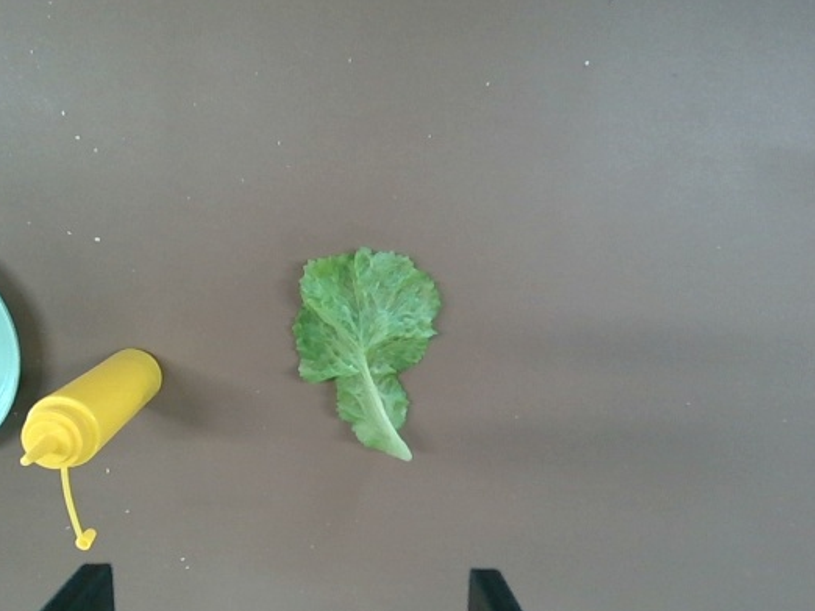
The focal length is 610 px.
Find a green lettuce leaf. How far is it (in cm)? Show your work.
Position in the image: (361, 328)
Endpoints: (345, 421), (377, 253)
Size in pixels = sqrt((377 - 345)**2 + (421 - 253)**2) = 171 px
Physical size ~ 13.9 cm
Distance = focal length * physical size / size in pixels = 610 * 13.9 / 171 = 49.6 cm
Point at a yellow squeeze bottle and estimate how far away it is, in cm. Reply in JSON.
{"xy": [74, 421], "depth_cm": 36.5}
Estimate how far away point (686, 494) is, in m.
0.528
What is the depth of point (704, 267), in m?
0.476
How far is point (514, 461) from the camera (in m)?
0.523
